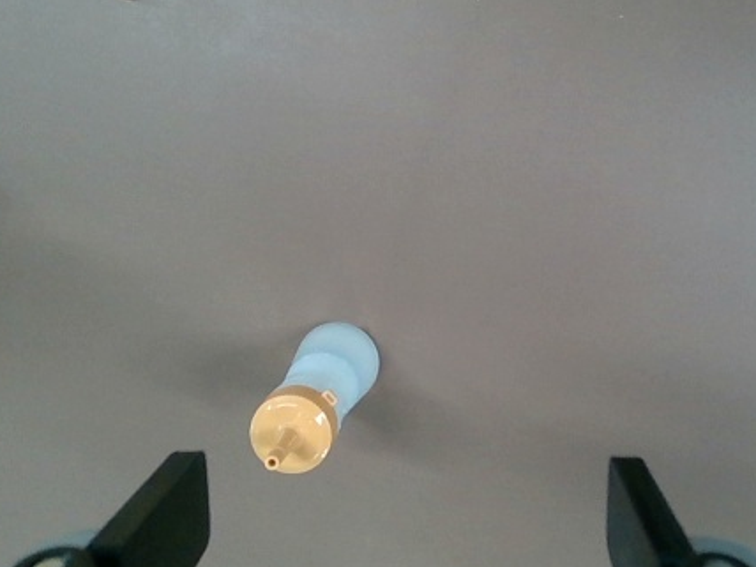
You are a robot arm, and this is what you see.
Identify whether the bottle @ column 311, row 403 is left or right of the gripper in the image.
Left.
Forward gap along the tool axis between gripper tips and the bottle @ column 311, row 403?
26.3 cm.
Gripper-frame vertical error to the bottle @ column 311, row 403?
8.7 cm down.
